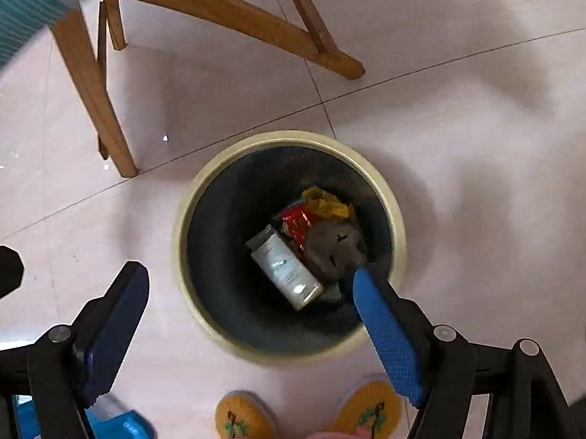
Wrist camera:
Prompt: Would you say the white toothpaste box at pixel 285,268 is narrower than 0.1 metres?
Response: yes

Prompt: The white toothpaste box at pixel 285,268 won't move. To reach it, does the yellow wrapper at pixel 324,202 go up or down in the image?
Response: down

